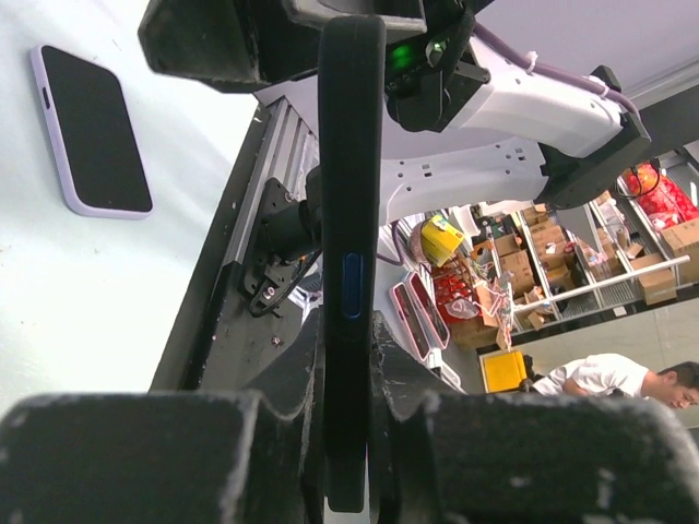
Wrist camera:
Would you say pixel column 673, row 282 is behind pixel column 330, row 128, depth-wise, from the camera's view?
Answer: Yes.
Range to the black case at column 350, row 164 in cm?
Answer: ~8.4 centimetres.
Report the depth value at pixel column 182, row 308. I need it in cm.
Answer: ~39.4 centimetres.
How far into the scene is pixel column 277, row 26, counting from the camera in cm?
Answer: ~19.1 centimetres.
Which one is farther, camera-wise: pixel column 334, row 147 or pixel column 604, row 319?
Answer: Pixel column 604, row 319.
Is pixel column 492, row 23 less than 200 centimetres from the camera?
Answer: Yes.
